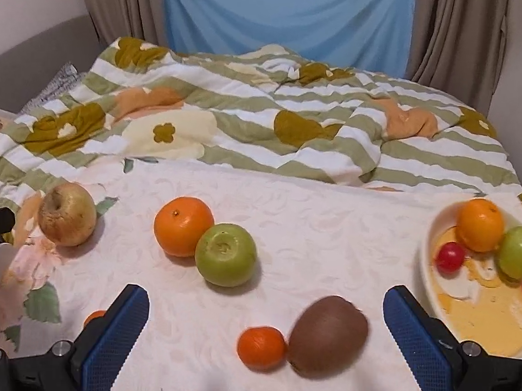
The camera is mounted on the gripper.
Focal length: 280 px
Prompt: If the brown kiwi were pushed sideways until it fit snugly against the green apple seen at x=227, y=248, which way would it travel in the photo, right or left?
Response: Left

Prompt: A box must be placed so both the brown kiwi and the green apple are to its left in the image. Which one should it sit just beside, the brown kiwi or the green apple?
Response: The brown kiwi

Prompt: In standard image coordinates, where y grows downward, which of the green apple or the brown kiwi has the larger y value?
Response: The brown kiwi

